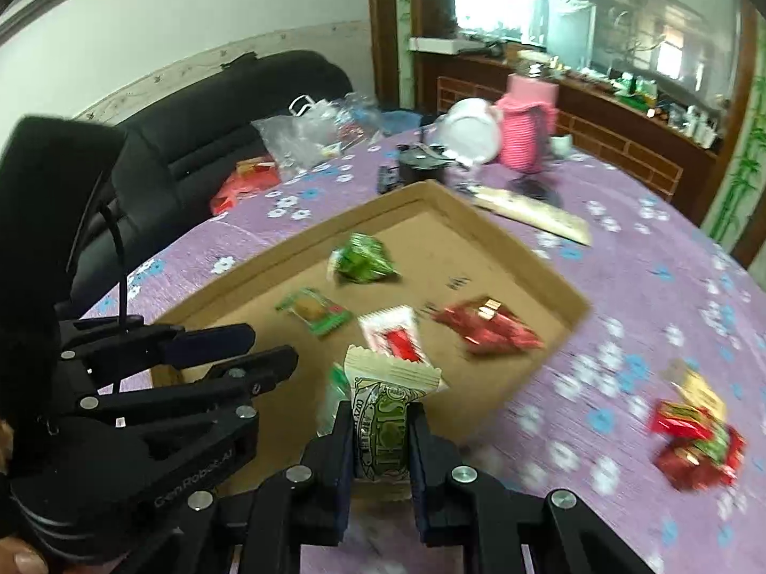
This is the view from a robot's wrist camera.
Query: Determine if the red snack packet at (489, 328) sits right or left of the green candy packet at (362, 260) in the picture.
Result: Right.
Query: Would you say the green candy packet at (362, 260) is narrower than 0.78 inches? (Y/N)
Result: N.
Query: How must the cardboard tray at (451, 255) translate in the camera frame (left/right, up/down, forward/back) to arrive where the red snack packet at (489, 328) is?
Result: Right: 0.3 inches, then down: 2.6 inches, then back: 3.3 inches.
